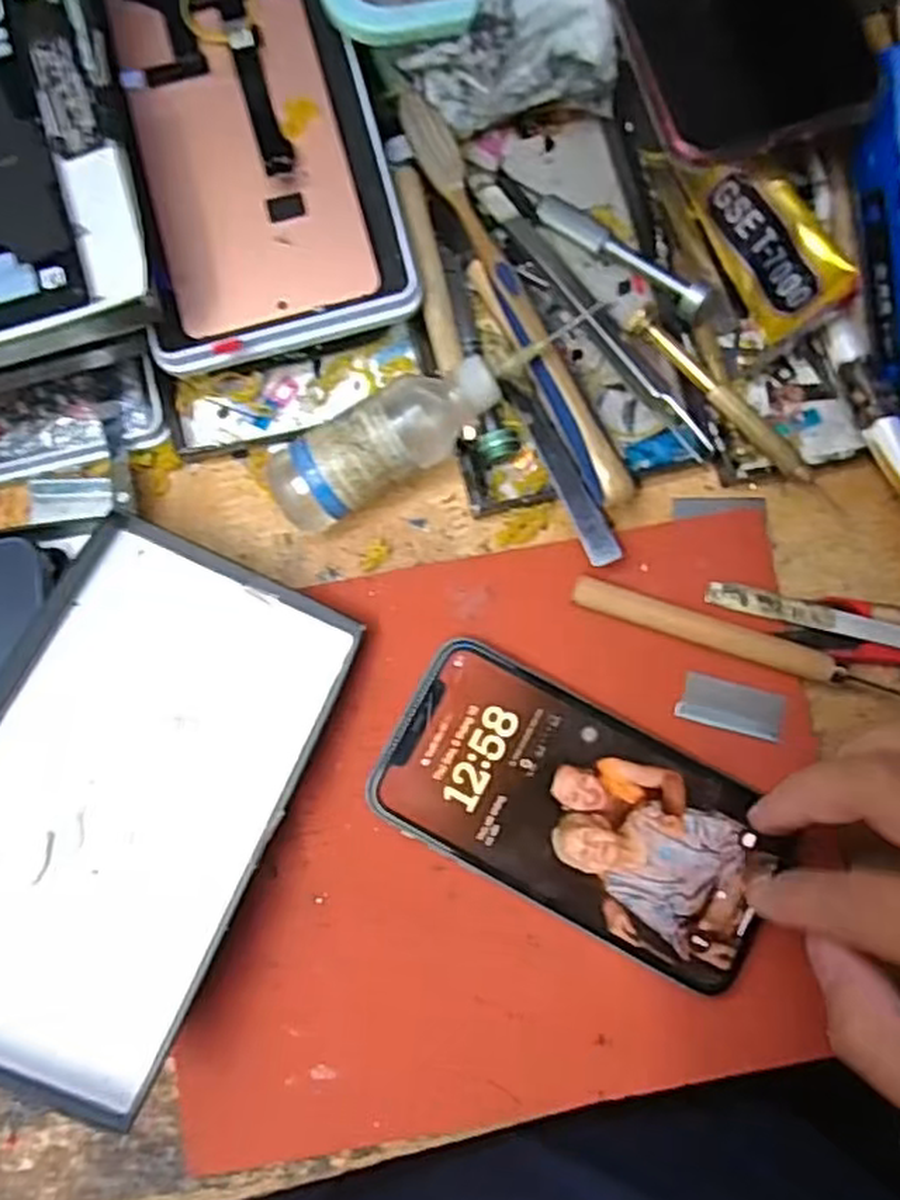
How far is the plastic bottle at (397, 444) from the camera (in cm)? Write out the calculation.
Endpoints: (276, 503), (494, 376)
Real span ≈ 9.6 cm
Span in pixels = √((494 - 276)² + (503 - 376)²) = 252 px
Focal length ≈ 840 px
Depth = focal length · real span / span in pixels = 840 · 9.6 / 252 = 32.0 cm
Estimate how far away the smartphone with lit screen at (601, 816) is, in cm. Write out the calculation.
Endpoints: (396, 727), (755, 924)
Real span ≈ 15.0 cm
Span in pixels = √((755 - 396)² + (924 - 727)²) = 409 px
Depth = focal length · real span / span in pixels = 840 · 15.0 / 409 = 30.8 cm
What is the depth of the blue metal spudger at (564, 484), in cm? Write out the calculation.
Endpoints: (514, 382), (608, 566)
Real span ≈ 8.0 cm
Span in pixels = √((608 - 514)² + (566 - 382)²) = 207 px
Depth = focal length · real span / span in pixels = 840 · 8.0 / 207 = 32.5 cm
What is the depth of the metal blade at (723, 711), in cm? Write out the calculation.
Endpoints: (681, 694), (785, 721)
Real span ≈ 4.1 cm
Span in pixels = √((785 - 681)² + (721 - 694)²) = 107 px
Depth = focal length · real span / span in pixels = 840 · 4.1 / 107 = 32.2 cm
